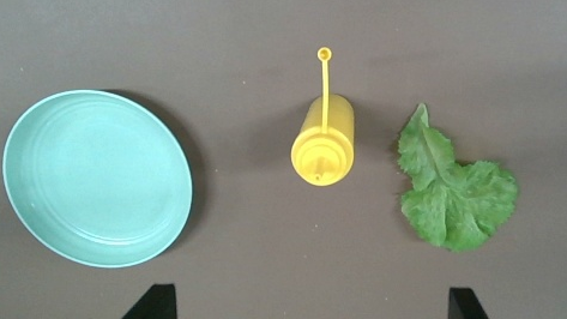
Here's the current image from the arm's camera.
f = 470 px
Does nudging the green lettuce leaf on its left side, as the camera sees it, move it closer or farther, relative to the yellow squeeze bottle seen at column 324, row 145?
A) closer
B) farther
B
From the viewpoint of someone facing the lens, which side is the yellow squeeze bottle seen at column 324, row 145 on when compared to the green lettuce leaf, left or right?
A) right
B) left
A
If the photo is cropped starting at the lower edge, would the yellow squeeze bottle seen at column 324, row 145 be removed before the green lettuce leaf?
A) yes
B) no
B
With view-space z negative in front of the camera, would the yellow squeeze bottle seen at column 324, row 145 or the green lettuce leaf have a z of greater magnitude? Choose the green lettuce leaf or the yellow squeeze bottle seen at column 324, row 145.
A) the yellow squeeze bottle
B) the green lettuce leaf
B
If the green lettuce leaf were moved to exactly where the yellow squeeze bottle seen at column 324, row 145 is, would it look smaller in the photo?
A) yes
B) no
B
